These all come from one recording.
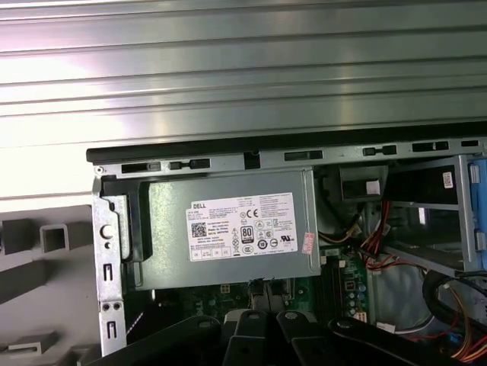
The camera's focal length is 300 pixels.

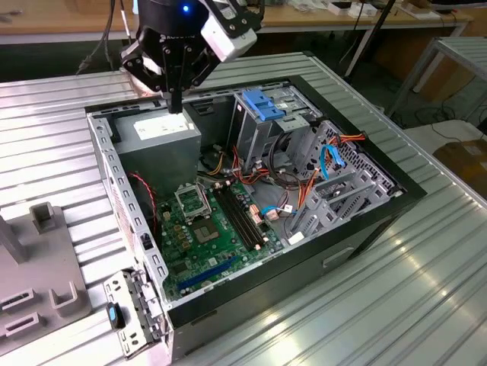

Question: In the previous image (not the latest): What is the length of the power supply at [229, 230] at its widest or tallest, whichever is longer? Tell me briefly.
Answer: Maybe 11.7 centimeters.

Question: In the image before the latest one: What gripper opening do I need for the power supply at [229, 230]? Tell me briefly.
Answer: Maybe 7.6 centimeters.

